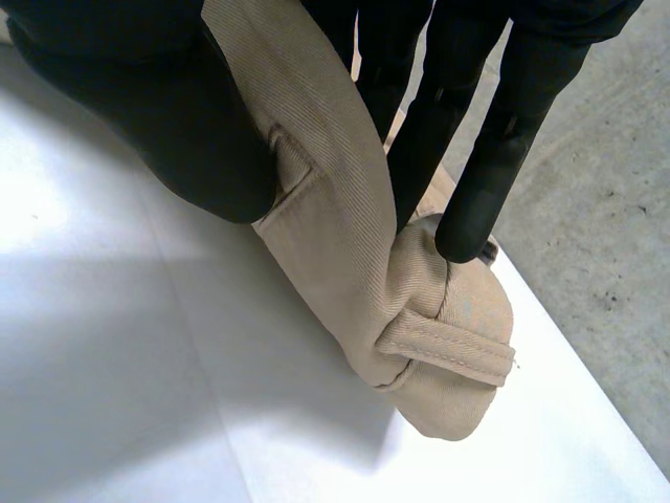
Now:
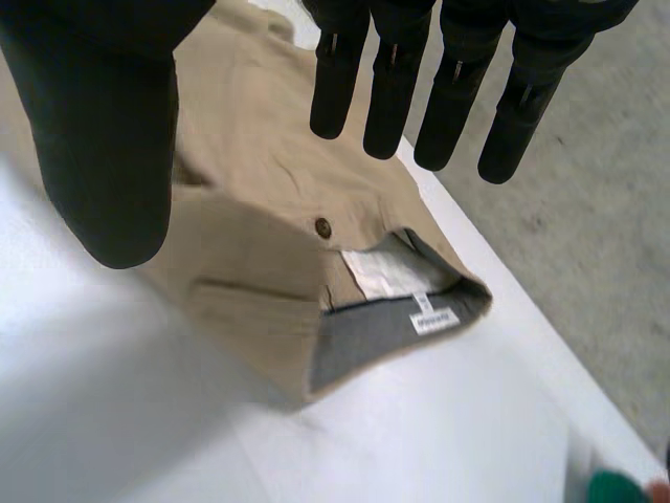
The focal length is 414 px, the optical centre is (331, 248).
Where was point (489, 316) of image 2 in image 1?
[569, 409]
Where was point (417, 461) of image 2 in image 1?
out of view
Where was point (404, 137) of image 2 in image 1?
hidden
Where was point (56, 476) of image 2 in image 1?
out of view
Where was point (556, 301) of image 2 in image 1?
[633, 393]
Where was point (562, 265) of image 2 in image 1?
[642, 352]
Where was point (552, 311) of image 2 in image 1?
[627, 405]
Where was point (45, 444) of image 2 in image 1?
out of view
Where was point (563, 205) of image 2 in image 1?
[646, 283]
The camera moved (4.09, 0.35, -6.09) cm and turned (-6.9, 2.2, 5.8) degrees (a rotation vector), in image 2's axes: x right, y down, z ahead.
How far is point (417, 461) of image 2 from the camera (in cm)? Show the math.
In image 1: out of view, so can't triangulate
Depth by eye ≈ 26.1 cm
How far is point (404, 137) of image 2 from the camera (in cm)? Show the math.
In image 1: hidden, so can't triangulate
Depth by eye ≈ 70.4 cm
